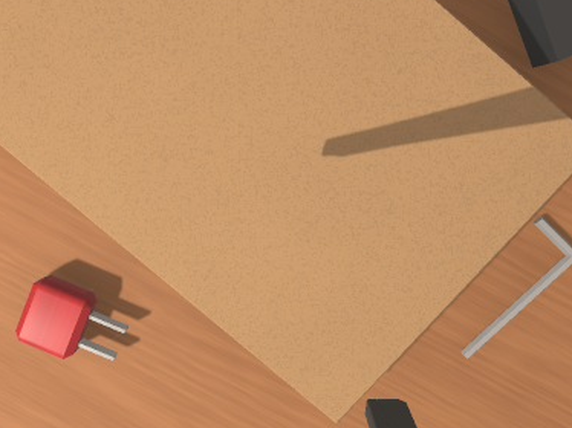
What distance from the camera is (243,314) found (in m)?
0.222

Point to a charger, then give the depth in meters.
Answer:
(61, 318), 0.229 meters

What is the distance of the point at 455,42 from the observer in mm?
215

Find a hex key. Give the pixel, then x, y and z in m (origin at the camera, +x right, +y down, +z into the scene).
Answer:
[533,291], at (0.098, 0.031, 0.252)

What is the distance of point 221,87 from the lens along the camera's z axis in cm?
21.1

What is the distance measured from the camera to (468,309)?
25.5 centimetres

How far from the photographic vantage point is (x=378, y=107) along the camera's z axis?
216mm

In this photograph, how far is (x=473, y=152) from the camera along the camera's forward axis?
220mm

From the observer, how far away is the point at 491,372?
259mm

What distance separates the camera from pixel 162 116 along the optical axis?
21.1 centimetres

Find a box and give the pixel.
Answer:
(237, 98)

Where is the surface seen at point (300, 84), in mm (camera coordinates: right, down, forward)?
(5, -45, 213)

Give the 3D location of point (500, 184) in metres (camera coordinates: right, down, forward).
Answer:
(0.075, -0.010, 0.222)
